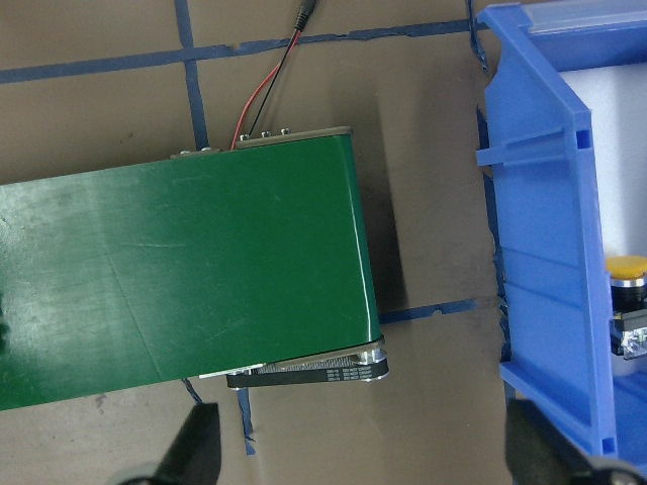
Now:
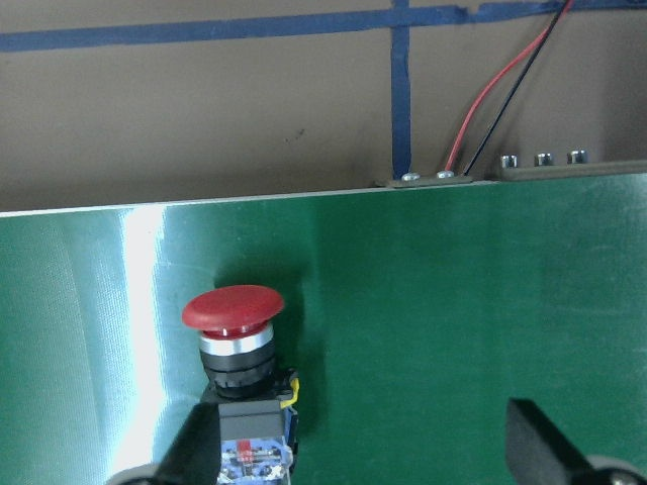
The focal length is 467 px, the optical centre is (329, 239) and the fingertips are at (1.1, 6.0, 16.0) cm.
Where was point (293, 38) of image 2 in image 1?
[117, 72]
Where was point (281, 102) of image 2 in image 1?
[113, 115]
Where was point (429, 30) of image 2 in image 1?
[209, 62]
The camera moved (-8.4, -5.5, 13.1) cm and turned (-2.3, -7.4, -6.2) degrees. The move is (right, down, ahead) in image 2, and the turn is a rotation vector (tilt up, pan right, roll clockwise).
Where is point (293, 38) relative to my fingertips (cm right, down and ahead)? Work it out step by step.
In image 1: (117, 72)
Lens distortion: small
Corrected for the turn = (117, 72) rotated by (2.3, 7.4, 6.2) degrees = (203, 41)
Disparity in x = 203 - 293 = -90 px
Pixels from centre = 203 - 329 = -126 px
Depth = (focal length × move right - pixels from centre × move ahead) / disparity = (467 × (-8.4) - (-126) × 13.1) / (-90) = (-3922.8 - (-1650.6)) / (-90) = -2272.2 / (-90) = 25.2 cm
Right of the camera = (x - centre x) × depth / focal length = (293 - 329) × 25.2 / 467 = -1.9 cm
Down from the camera = (y - centre y) × depth / focal length = (38 - 239) × 25.2 / 467 = -10.8 cm
From the fingertips = (right, down, depth) - fingertips = (-1.9, -10.8, 25.2) - (1.1, 6.0, 16.0) = (-3.0, -16.8, 9.2) cm
Would the fingertips close on that exact spot? no
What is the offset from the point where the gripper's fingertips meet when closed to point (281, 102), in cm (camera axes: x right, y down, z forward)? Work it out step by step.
In image 1: (113, 115)
Lens distortion: small
Corrected for the turn = (113, 115) rotated by (2.3, 7.4, 6.2) degrees = (195, 82)
Disparity in x = 195 - 281 = -86 px
Pixels from centre = 195 - 329 = -134 px
Depth = (focal length × move right - pixels from centre × move ahead) / disparity = (467 × (-8.4) - (-134) × 13.1) / (-86) = (-3922.8 - (-1755.4)) / (-86) = -2167.4 / (-86) = 25.2 cm
Right of the camera = (x - centre x) × depth / focal length = (281 - 329) × 25.2 / 467 = -2.6 cm
Down from the camera = (y - centre y) × depth / focal length = (102 - 239) × 25.2 / 467 = -7.4 cm
From the fingertips = (right, down, depth) - fingertips = (-2.6, -7.4, 25.2) - (1.1, 6.0, 16.0) = (-3.7, -13.4, 9.2) cm
Would the fingertips close on that exact spot? no
